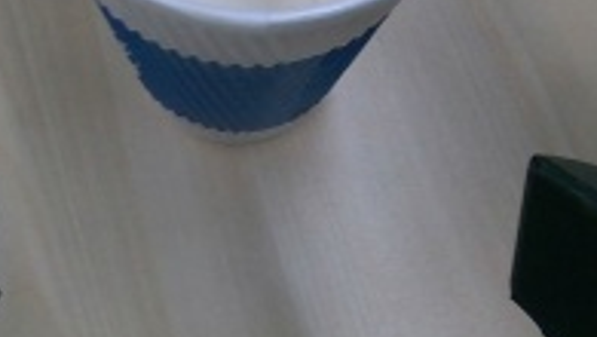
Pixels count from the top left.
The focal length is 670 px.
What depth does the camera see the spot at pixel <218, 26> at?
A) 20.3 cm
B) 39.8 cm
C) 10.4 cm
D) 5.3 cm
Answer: C
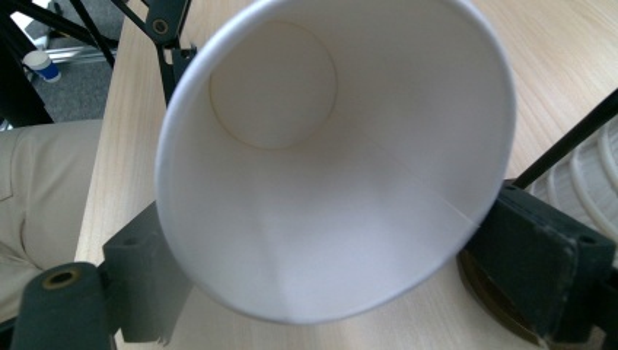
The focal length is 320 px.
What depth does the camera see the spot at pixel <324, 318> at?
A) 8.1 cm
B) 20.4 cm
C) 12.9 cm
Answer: A
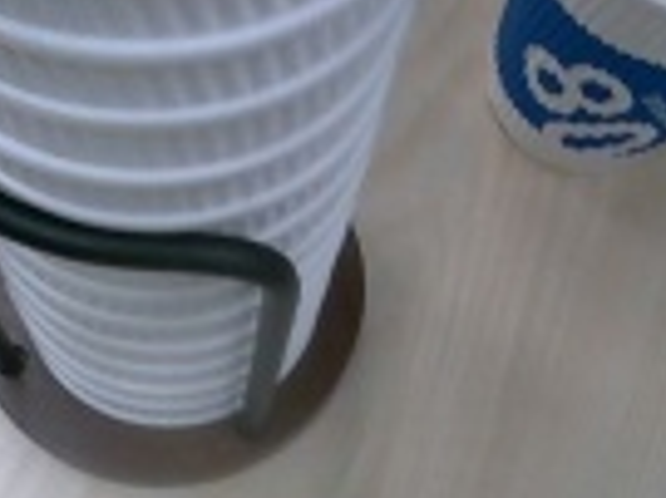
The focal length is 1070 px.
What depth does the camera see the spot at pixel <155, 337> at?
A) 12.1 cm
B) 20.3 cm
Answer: B
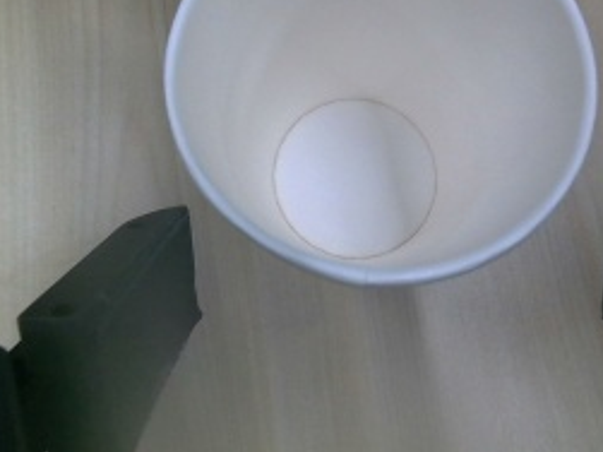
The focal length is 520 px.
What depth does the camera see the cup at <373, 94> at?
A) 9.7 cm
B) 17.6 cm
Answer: B
